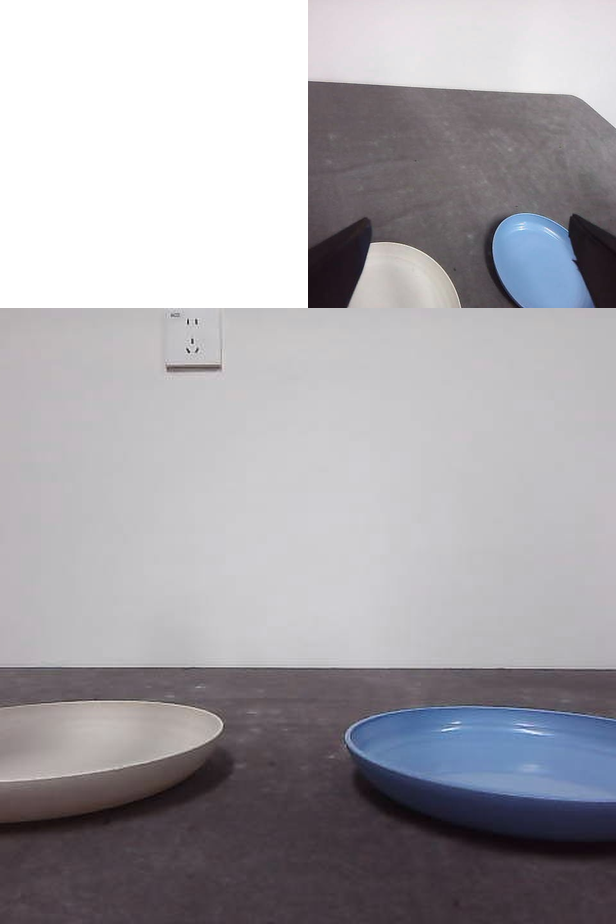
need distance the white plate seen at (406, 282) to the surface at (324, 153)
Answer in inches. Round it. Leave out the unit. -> 11
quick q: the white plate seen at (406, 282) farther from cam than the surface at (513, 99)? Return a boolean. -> False
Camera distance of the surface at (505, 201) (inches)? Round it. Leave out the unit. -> 24
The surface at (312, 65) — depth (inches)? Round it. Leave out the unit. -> 27
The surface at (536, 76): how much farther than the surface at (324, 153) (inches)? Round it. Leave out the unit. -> 19
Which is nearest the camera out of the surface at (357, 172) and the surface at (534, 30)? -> surface at (357, 172)
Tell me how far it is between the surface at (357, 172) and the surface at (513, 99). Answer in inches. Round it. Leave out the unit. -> 25
